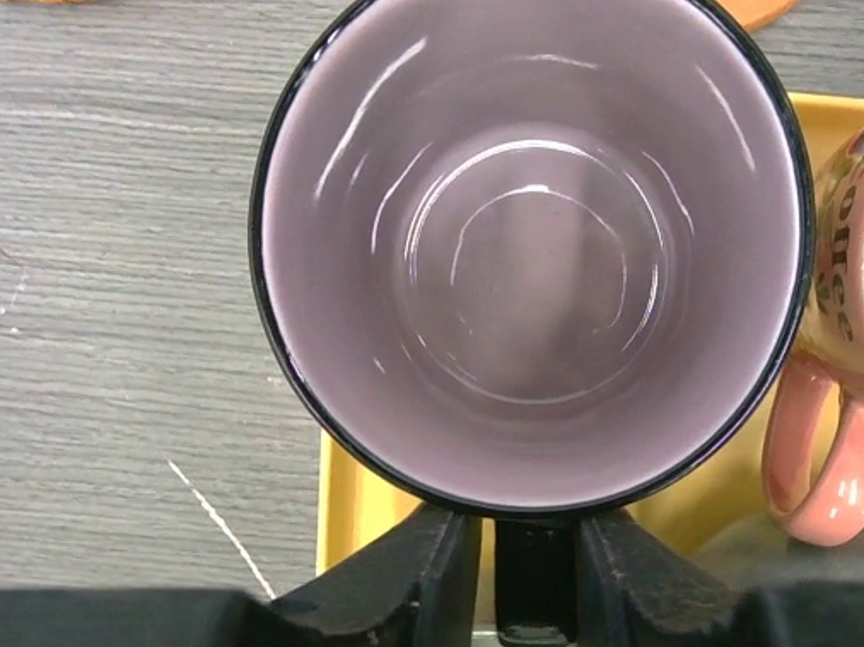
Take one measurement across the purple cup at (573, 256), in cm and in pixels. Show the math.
Physical size ≈ 8.7 cm
Edges: (251, 256), (803, 256)
Apparent size = 803 - 251 = 552 px
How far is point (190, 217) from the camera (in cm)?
19.0
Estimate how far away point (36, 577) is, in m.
0.206
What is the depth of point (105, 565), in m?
0.205
